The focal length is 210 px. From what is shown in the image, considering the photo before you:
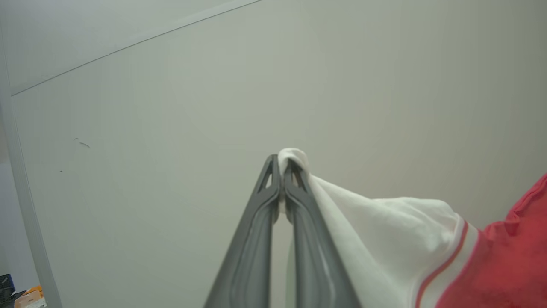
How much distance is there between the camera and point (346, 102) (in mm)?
329

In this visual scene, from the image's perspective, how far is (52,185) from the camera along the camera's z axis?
0.523 metres

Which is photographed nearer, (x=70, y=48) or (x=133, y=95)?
(x=133, y=95)

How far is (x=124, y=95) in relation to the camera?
0.440 metres

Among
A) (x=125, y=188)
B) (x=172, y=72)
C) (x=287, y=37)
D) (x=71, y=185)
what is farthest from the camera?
(x=71, y=185)

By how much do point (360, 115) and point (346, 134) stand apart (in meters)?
0.036

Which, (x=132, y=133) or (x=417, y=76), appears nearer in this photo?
(x=417, y=76)

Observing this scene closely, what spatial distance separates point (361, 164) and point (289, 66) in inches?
7.88

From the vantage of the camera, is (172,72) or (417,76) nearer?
(417,76)

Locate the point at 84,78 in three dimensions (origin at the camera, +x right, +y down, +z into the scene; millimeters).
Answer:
(-474, -173, 505)

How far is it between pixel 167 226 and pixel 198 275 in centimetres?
9.8

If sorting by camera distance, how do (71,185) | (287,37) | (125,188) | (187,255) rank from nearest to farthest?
1. (187,255)
2. (287,37)
3. (125,188)
4. (71,185)

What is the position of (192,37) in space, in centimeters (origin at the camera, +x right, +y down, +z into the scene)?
(-16.5, -22.2, 42.0)

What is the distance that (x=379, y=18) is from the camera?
43.1cm

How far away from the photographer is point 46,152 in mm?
532

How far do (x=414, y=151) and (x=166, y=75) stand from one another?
0.472 metres

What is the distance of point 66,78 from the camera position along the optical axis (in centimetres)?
51.6

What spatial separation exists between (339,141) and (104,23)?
62.2 cm

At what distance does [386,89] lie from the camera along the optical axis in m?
0.339

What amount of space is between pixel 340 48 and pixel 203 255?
1.380ft

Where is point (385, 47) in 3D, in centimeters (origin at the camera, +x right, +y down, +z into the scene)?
(20.9, -18.4, 38.0)

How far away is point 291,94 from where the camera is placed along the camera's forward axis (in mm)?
339

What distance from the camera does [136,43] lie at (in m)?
0.479
